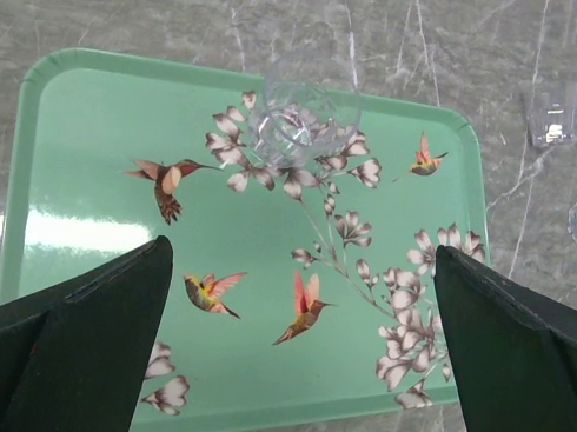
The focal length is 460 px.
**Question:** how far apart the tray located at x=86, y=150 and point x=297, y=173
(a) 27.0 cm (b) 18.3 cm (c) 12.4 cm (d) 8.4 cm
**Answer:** (b) 18.3 cm

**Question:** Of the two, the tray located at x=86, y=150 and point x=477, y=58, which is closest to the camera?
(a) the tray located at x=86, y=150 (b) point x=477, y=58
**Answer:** (a) the tray located at x=86, y=150

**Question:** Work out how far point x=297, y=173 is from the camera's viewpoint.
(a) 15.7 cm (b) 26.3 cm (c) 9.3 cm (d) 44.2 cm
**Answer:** (d) 44.2 cm

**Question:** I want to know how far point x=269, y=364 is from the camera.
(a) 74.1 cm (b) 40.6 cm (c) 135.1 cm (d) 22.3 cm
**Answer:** (b) 40.6 cm

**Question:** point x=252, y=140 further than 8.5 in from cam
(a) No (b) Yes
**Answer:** (b) Yes

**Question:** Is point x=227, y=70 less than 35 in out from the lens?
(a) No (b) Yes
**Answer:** (b) Yes

